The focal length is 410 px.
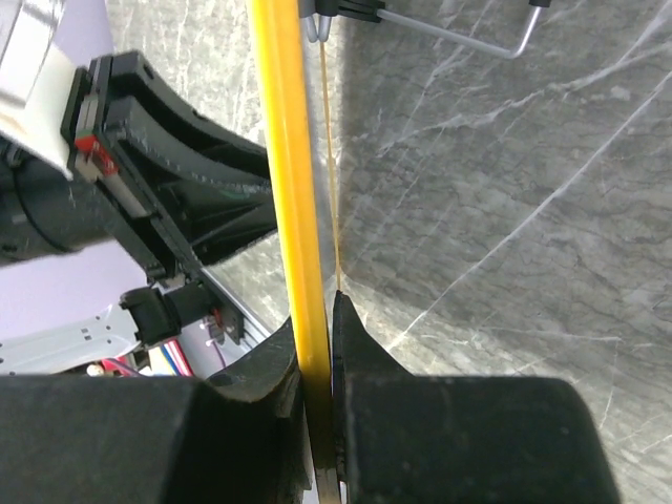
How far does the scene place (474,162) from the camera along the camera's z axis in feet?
0.865

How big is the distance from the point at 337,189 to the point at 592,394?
9.61 inches

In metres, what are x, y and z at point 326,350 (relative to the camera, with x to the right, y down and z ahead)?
(-0.004, 0.022, 0.091)

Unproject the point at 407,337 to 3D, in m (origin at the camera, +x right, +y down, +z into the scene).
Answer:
(0.057, 0.077, 0.366)

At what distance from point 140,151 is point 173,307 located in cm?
50.1

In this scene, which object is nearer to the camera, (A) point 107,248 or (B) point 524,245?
(B) point 524,245

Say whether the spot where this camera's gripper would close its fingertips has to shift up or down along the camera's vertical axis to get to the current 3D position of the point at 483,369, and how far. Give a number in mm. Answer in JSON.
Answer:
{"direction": "down", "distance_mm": 73}

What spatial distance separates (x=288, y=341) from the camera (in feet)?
0.321

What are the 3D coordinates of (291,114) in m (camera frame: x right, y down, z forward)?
(-0.008, -0.021, 0.063)

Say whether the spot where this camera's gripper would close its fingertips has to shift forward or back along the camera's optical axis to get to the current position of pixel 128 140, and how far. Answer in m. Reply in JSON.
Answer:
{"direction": "forward", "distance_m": 0.019}

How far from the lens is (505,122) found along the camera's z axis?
240mm

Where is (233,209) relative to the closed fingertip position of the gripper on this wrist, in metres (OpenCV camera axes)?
(-0.056, -0.041, 0.079)

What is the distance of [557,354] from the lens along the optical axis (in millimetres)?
266

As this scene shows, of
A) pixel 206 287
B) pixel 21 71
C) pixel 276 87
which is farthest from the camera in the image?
pixel 206 287

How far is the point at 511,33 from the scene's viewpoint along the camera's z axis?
0.221m

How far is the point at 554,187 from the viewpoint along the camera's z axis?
0.762 feet

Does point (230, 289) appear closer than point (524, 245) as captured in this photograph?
No

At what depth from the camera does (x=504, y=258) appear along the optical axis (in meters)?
0.270

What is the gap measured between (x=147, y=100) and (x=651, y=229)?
9.95 inches

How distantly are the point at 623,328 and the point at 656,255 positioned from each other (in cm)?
4.7

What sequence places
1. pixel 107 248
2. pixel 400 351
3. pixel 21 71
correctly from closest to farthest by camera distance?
pixel 21 71 < pixel 400 351 < pixel 107 248

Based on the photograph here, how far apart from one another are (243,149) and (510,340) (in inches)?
8.60

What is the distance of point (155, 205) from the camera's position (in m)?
0.194

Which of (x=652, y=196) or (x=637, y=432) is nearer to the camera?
(x=652, y=196)

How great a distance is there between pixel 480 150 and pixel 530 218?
5.2 cm

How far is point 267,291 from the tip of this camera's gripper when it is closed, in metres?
0.401

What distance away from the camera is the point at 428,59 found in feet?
0.859
